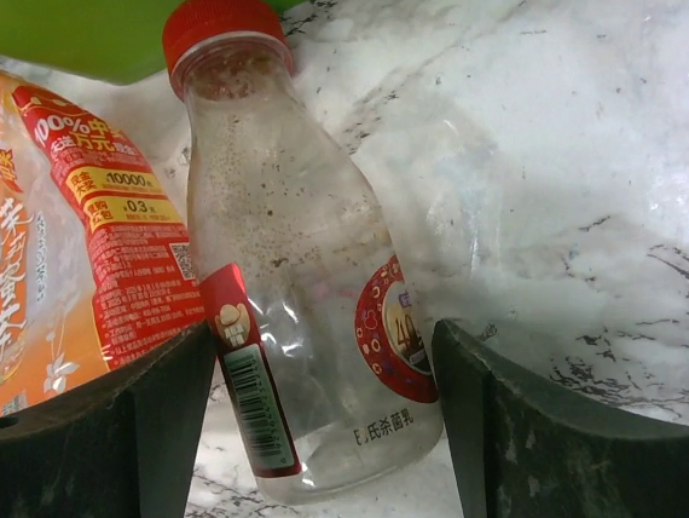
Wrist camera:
Q1. Find the distance between pixel 259,92 and the camera. I need it in metres. Answer in JSON.
A1. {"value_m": 0.145}

Q2. How much farther off is pixel 82,22 than pixel 285,251? I need it in metres. Answer in JSON.
A2. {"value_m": 0.033}

Q3. need distance pixel 214,147 to pixel 259,92
I need it in metres. Answer in JSON.
A3. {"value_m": 0.022}

